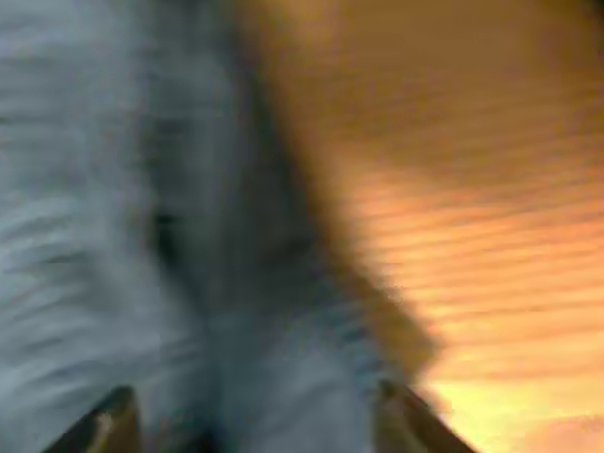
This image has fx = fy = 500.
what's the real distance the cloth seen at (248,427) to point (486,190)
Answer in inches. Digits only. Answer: 4.5
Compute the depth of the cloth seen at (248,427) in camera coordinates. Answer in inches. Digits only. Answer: 6.8
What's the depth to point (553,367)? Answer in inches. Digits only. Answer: 6.7
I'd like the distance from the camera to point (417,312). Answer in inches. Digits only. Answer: 6.7
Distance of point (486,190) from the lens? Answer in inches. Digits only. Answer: 6.4
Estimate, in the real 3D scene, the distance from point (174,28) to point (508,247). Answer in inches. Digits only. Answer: 5.1
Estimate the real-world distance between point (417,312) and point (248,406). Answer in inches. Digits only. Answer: 2.6
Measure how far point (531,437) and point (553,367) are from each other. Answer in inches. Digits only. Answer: 1.0
